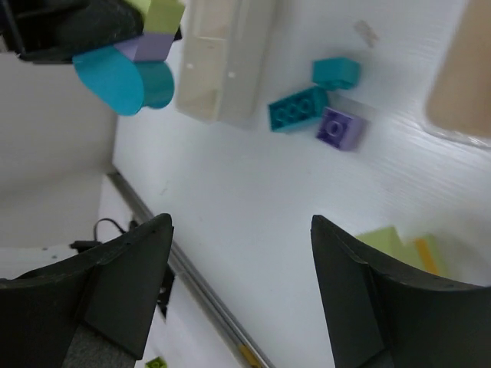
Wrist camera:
(1) If the lime green brick near x=164, y=14 and the purple brick near x=341, y=128 were packed in a box in reverse order from how the photo shows them, which side would the purple brick near x=341, y=128 be on, right or left?
Solution: left
(2) To touch the lime green brick near x=164, y=14 and then the purple brick near x=341, y=128, should the gripper travel to the left or right?
Solution: right
(3) In the OpenGL convention, where the camera looks down the negative z axis, which object has the more negative z value, the purple brick near x=341, y=128 or the lime green brick near x=164, y=14?
Solution: the purple brick
(4) If the lime green brick near x=164, y=14 is ranked as more distant from the camera than the purple brick near x=341, y=128, is that ranking wrong or correct?
Solution: wrong
